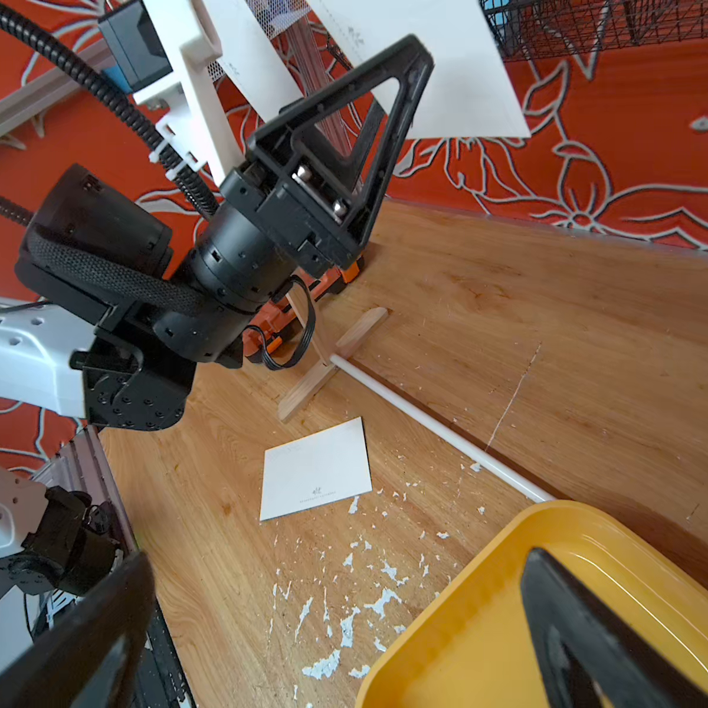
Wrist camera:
### How far should the hand move laterally to line up with the yellow tray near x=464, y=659?
(1) left 10.1 centimeters
(2) right 10.1 centimeters
(2)

### What is the forward (approach-axis) distance from the jaw tips to the yellow tray?
(1) 36.5 centimeters
(2) 12.2 centimeters
(3) 63.3 centimeters
(4) 21.1 centimeters
(2)

### vertical offset, wrist-cam image, gripper line to the yellow tray
(1) down 27.3 centimeters
(2) up 27.3 centimeters
(1)

